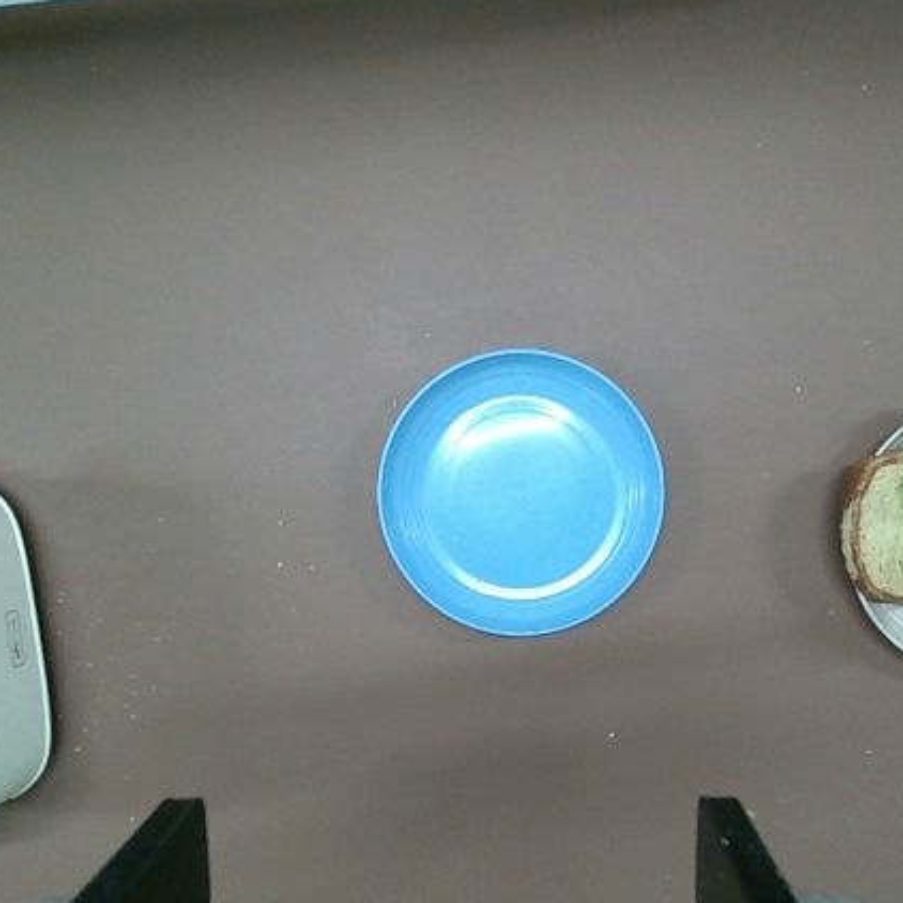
After going 30 centimetres forward, am I still short of the blue plate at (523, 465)?
Options: Yes | No
Yes
Where does the blue plate sit laterally compared with the fingertips?
Options: left 2.1 centimetres | right 2.1 centimetres
right 2.1 centimetres
I'd like to know the vertical offset, gripper frame, from my fingers' line to the blue plate.
Options: up 5.0 centimetres | down 5.0 centimetres
up 5.0 centimetres
